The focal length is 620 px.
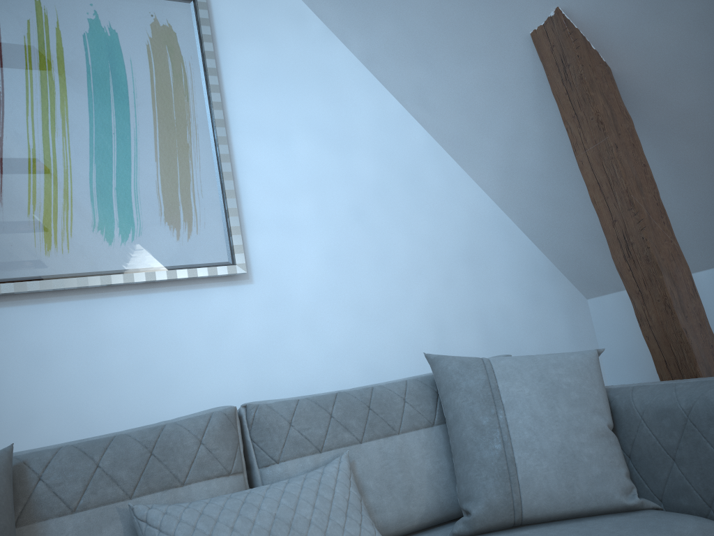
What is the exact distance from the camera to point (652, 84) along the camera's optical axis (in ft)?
6.88

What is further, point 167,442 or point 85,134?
point 85,134

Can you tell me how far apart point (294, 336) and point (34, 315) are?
889mm

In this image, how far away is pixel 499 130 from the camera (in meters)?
2.63

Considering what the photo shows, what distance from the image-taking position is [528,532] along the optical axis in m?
1.49

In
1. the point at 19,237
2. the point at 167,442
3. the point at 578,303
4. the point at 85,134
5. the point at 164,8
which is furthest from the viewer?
the point at 578,303

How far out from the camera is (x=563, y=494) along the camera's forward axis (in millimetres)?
1517

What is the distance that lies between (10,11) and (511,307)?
231 cm

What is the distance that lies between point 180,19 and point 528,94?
1.39m

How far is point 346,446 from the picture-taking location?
5.42ft

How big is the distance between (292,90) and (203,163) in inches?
21.7

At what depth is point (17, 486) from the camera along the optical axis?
1.32 m

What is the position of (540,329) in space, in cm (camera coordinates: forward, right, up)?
(291, 86, -29)

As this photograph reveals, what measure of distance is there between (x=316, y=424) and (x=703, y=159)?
1.64 metres

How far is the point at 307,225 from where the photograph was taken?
2.50 metres

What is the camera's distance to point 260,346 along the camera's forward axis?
2.29m

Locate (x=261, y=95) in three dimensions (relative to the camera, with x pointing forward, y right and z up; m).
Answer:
(2.54, -0.39, 0.71)

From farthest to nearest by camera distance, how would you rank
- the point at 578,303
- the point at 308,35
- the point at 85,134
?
the point at 578,303 > the point at 308,35 > the point at 85,134

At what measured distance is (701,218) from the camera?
7.76ft

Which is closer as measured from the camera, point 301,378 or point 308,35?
point 301,378

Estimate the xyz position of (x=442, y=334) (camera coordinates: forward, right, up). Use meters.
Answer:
(2.66, 0.37, -0.29)

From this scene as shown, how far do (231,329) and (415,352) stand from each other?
0.78 m
